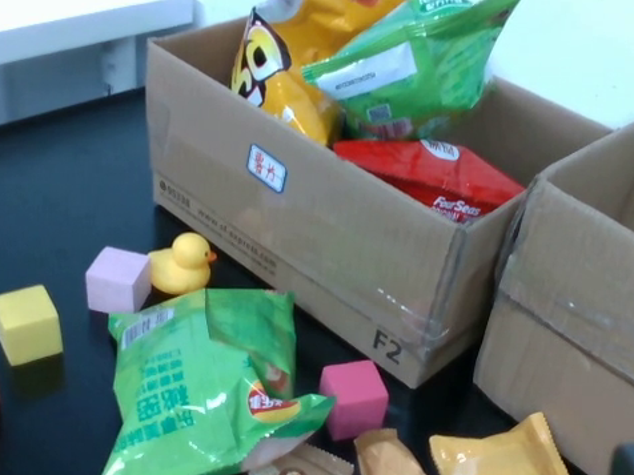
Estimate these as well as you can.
camera depth of pixel (568, 220) ... 475 millimeters
camera depth of the small yellow packet located at (506, 470) ... 511 millimeters
camera depth of pixel (553, 273) ... 496 millimeters
camera depth of pixel (372, 135) ... 559 millimeters
camera depth of pixel (176, 383) ... 459 millimeters
camera depth of pixel (212, 390) ... 450 millimeters
